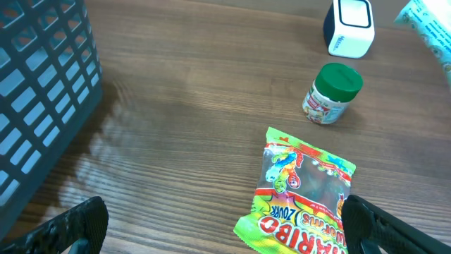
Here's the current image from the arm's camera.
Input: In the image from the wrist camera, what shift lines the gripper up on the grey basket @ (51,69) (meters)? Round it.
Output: 0.20 m to the left, then 0.02 m up
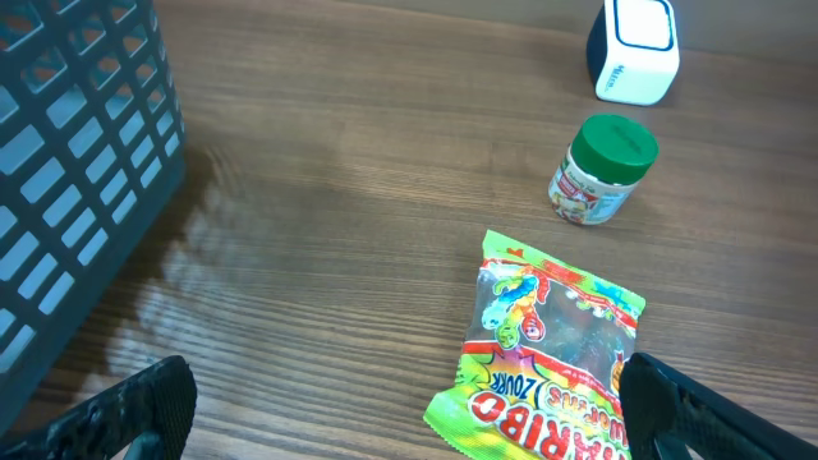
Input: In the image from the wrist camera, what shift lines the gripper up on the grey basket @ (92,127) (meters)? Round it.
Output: 0.20 m to the left, then 0.02 m up
